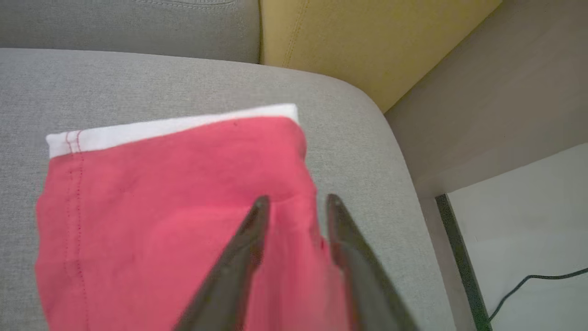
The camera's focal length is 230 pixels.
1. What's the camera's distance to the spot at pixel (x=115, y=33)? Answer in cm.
30.7 cm
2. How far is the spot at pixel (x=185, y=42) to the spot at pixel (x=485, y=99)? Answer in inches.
19.3 in
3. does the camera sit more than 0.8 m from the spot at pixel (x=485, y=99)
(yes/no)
No
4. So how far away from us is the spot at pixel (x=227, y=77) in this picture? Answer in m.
0.253 m
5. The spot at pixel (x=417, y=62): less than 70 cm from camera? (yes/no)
Yes
